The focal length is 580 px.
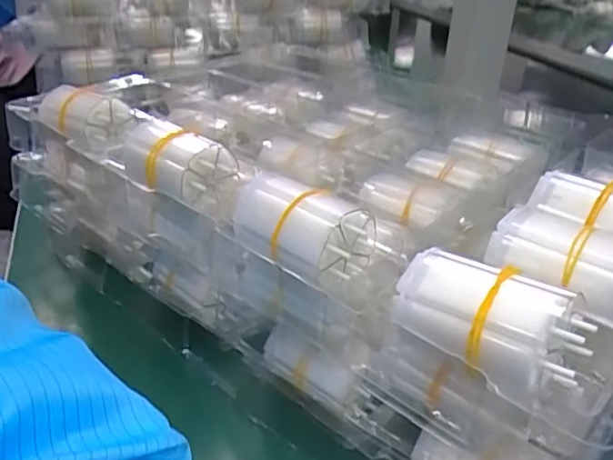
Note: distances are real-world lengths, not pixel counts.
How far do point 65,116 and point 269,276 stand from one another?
7.19 inches

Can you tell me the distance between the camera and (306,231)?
249 millimetres

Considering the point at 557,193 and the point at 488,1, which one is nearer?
the point at 557,193

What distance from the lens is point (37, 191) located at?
428 mm

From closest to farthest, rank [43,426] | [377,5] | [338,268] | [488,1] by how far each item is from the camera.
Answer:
[43,426] → [338,268] → [488,1] → [377,5]

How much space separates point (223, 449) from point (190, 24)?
48.1cm

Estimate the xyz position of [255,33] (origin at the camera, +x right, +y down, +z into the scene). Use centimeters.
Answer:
(-5.8, -22.3, 65.5)

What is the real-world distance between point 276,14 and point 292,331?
500 millimetres

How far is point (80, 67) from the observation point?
0.663 metres

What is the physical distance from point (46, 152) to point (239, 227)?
200mm

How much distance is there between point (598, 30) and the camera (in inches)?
61.80

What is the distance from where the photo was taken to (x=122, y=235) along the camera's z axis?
0.393 meters

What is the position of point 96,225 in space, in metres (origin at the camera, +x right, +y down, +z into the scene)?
(-0.146, -0.003, 0.403)

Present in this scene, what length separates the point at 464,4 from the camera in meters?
0.509

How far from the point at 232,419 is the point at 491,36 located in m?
0.399

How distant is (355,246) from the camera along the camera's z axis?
25.7 cm

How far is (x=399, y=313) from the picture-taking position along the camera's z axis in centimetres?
21.5

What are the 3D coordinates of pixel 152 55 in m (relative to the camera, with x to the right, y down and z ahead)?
(-0.172, -0.195, 0.647)

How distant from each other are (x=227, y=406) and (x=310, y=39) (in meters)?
0.510

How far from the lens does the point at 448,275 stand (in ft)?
0.694

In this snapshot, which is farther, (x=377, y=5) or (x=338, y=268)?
(x=377, y=5)

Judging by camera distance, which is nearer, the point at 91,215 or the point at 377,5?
the point at 91,215

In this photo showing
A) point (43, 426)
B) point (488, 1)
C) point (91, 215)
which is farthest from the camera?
point (488, 1)
